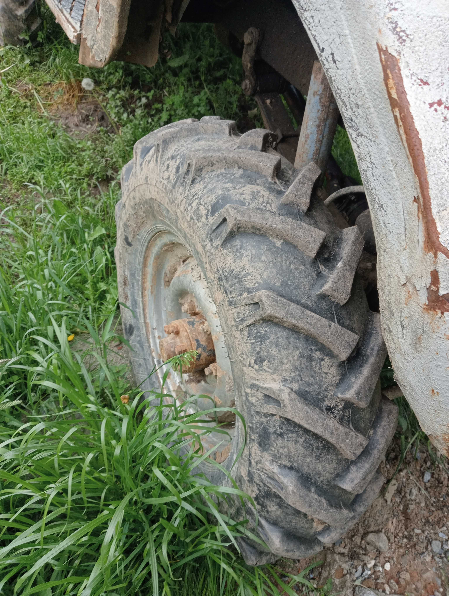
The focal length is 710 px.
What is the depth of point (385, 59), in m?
0.936
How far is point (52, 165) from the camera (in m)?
2.258
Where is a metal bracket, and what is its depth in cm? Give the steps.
Pixel: (250, 59)
Edge pixels: (247, 95), (251, 27)
Span in the image = √((251 − 247)² + (95 − 27)²) = 68 px
Physical span ≈ 16.5 cm
Distance from the camera = focal length × physical span ÷ span in the image = 710 × 16.5 ÷ 68 = 172.3 cm
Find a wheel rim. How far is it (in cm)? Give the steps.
Pixel: (174, 304)
Edge pixels: (154, 229), (228, 451)
Span in the image = √((228 − 154)² + (451 − 229)²) = 234 px
Physical span ≈ 53.5 cm
Distance from the camera = focal length × physical span ÷ span in the image = 710 × 53.5 ÷ 234 = 162.3 cm
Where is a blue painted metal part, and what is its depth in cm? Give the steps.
Pixel: (317, 122)
Edge pixels: (313, 161), (318, 61)
Span in the image = √((318 − 313)² + (161 − 61)²) = 100 px
Physical span ≈ 19.9 cm
Distance from the camera = focal length × physical span ÷ span in the image = 710 × 19.9 ÷ 100 = 141.3 cm
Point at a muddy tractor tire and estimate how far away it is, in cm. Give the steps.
Pixel: (259, 323)
Edge pixels: (176, 123), (341, 534)
Span in the image = √((341 − 176)² + (534 − 123)²) = 443 px
Physical span ≈ 77.6 cm
Distance from the camera = focal length × physical span ÷ span in the image = 710 × 77.6 ÷ 443 = 124.4 cm
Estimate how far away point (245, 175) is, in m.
1.294
